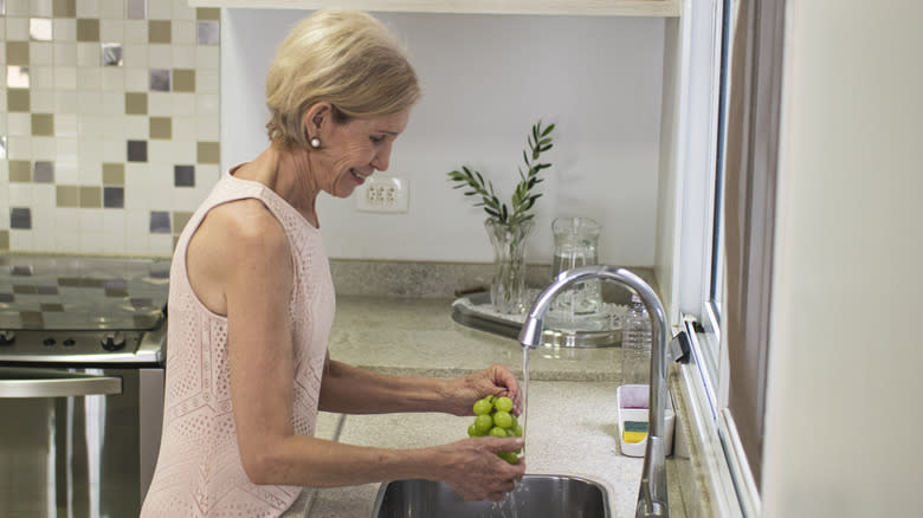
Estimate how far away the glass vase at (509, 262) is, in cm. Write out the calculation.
Opposite edges: (509, 224), (509, 315)
Physical size ≈ 22.3 cm
Size in the image = 315 - 224 = 91 px
Focal length ≈ 910 px
Distance from the camera = focal length · physical size / size in the image = 910 · 22.3 / 91 = 223.0 cm
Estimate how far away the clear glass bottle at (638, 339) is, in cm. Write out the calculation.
Opposite edges: (637, 295), (634, 384)
Physical size ≈ 15.9 cm
Size in the image = √((637 - 634)² + (384 - 295)²) = 89 px
Distance from the camera = focal length · physical size / size in the image = 910 · 15.9 / 89 = 162.6 cm
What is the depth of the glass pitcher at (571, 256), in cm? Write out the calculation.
Opposite edges: (575, 216), (575, 319)
Physical size ≈ 24.4 cm
Size in the image = 319 - 216 = 103 px
Distance from the camera = focal length · physical size / size in the image = 910 · 24.4 / 103 = 215.6 cm
